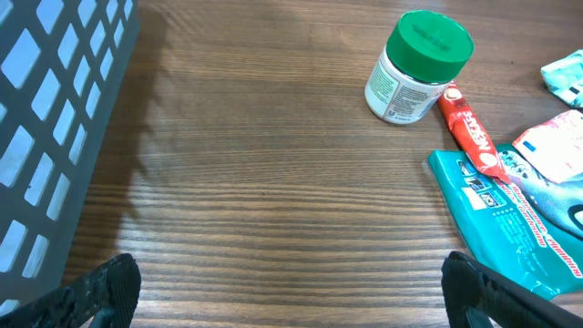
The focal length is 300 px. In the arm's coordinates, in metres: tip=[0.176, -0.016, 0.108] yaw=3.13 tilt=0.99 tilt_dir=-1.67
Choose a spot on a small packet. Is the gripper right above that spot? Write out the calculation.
Small packet: at (465, 124)
Going straight down, the gripper lands at: (268, 303)
Offset right in the image ≈ 0.185 m
Offset up in the image ≈ 0.162 m
Image right, in the arm's axes = (cos(yaw), sin(yaw)) = (cos(3.13), sin(3.13)) = (-1.000, 0.012)
Image up, in the arm's axes = (-sin(yaw), cos(yaw)) = (-0.012, -1.000)
Move = offset right * image right + offset up * image up = 0.185 * (-1.000, 0.012) + 0.162 * (-0.012, -1.000) = (-0.187, -0.160) m
New position = tip + move = (0.176, -0.016) + (-0.187, -0.160) = (-0.011, -0.176) m
Length of the move = sqrt((-0.187)^2 + (-0.160)^2) = 0.246 m
Lined up (within 0.02 m)? 0.246 >= 0.02, so no
